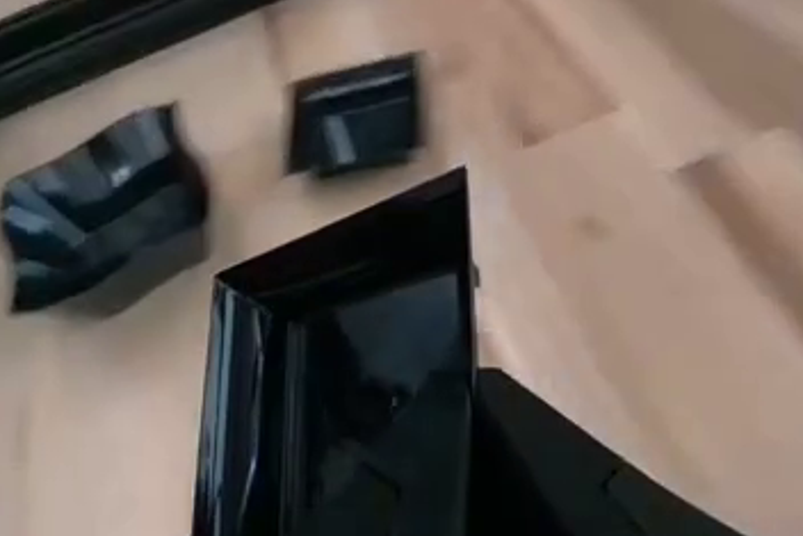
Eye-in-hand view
Determine whether the wavy plate seen at (x=108, y=210) is narrower than 4 cm. Write 1 for yes and 0 for no.
0
Which is closer to the camera if you compare the square black plate seen at (x=343, y=372) and the wavy plate seen at (x=108, y=210)? Use a full sentence.
Out of the square black plate seen at (x=343, y=372) and the wavy plate seen at (x=108, y=210), closest to the camera is the square black plate.
